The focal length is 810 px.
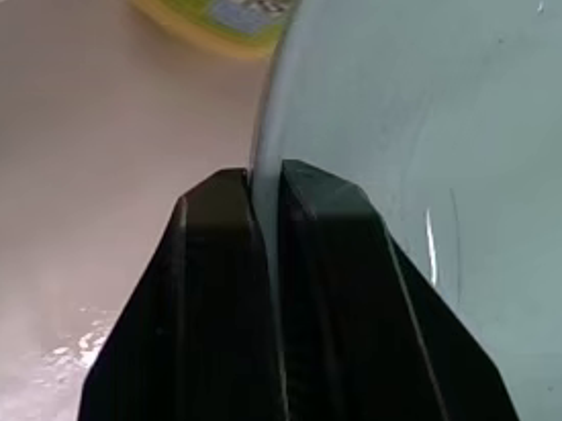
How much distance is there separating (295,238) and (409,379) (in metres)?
0.02

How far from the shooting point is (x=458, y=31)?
12.7 cm

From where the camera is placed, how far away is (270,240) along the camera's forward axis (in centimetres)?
9.0

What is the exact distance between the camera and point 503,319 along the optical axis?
0.14 meters

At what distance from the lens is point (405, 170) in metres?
0.13

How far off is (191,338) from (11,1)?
0.20m

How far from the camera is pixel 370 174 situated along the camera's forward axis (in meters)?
0.13

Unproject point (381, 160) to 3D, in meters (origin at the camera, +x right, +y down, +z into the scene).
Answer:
(0.015, -0.008, 0.127)

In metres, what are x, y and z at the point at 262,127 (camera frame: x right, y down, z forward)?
(-0.002, -0.009, 0.089)

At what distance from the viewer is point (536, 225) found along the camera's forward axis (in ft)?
0.47

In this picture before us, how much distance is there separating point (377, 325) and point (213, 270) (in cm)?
1.5

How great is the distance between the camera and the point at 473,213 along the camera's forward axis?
13.9cm

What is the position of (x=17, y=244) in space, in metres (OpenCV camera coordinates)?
(-0.078, 0.010, 0.237)

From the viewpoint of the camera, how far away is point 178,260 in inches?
2.95

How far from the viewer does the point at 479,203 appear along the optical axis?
13.9 cm
